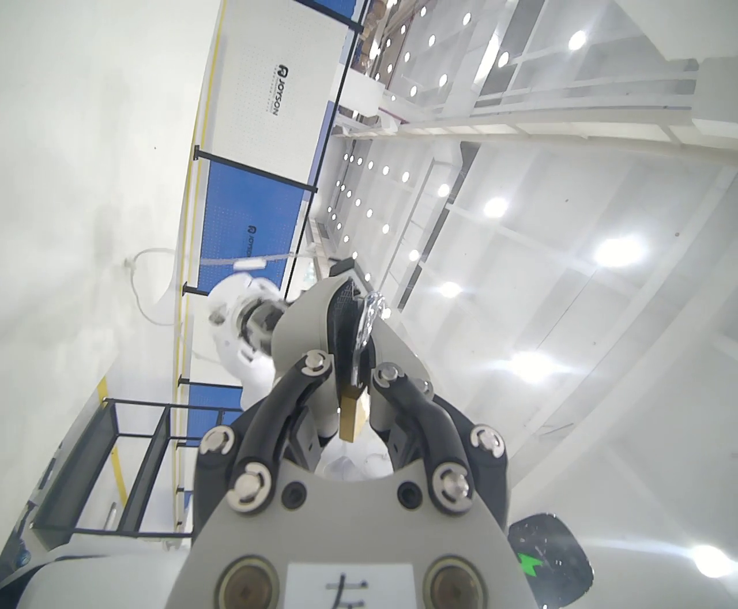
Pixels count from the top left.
Which of the surface at (x=305, y=44) and the surface at (x=130, y=93) is at the front, depth-wise?

the surface at (x=130, y=93)

From the camera, how far is the surface at (x=282, y=70), in meters?

around 2.29 m

Determine whether the surface at (x=164, y=425) is positioned at a distance of less than 1.3 m from the camera. Write 1 for yes and 0 for no.

0

Is the surface at (x=593, y=220) further away from the camera than the surface at (x=459, y=252)? Write 1 for yes and 0 for no.

0

distance camera the surface at (x=443, y=120)
Measure in meters.

around 9.72 m

How much distance lies between the surface at (x=443, y=120) and the surface at (x=305, y=44), point to point, in meters?

around 9.42 m

Please give distance of the surface at (x=130, y=93) from the surface at (x=282, y=70). Measure in meters.

around 2.80 m

